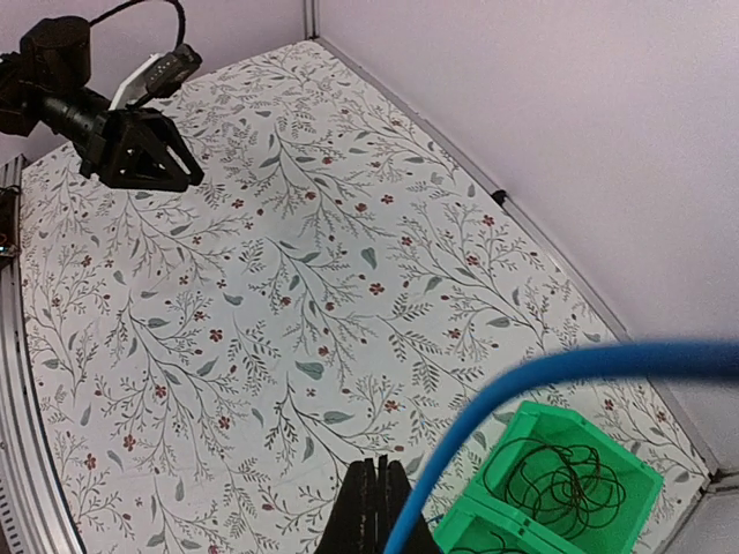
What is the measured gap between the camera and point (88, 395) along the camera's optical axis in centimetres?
38.4

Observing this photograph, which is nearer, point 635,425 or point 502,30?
point 635,425

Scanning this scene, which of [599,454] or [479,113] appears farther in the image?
[479,113]

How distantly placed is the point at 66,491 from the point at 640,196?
0.759 metres

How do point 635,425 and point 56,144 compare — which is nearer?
point 635,425

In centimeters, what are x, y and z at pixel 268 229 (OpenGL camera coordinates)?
(-13.7, 6.1, -51.4)

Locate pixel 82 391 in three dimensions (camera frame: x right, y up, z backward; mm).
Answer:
(-359, -146, -385)

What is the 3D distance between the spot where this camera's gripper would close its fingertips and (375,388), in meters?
0.330

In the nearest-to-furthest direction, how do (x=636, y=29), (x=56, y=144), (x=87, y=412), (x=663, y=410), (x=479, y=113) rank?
(x=636, y=29) < (x=87, y=412) < (x=663, y=410) < (x=479, y=113) < (x=56, y=144)

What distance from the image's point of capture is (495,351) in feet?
1.452

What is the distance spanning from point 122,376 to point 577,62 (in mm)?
647

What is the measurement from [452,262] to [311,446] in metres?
0.282

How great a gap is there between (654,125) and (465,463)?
0.411 meters

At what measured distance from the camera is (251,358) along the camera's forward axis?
425 millimetres

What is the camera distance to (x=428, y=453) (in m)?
0.383

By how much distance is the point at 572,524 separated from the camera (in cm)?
32.4

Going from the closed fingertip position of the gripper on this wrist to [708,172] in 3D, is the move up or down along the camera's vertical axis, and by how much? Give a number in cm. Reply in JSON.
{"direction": "up", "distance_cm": 15.5}

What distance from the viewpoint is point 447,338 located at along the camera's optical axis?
0.449 meters

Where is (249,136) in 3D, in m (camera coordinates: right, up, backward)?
(-0.200, 0.228, -0.604)

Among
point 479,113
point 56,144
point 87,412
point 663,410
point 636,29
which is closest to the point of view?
point 636,29

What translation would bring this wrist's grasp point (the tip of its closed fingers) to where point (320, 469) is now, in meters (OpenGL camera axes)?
(-0.053, -0.147, -0.276)

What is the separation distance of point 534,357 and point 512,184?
0.267m

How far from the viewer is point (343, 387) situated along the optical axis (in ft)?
1.363

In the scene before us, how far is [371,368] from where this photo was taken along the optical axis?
1.400ft

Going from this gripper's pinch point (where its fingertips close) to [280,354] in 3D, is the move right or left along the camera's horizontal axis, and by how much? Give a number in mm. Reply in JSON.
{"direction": "left", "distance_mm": 104}

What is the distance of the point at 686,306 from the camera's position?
370mm

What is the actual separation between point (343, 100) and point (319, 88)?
64 millimetres
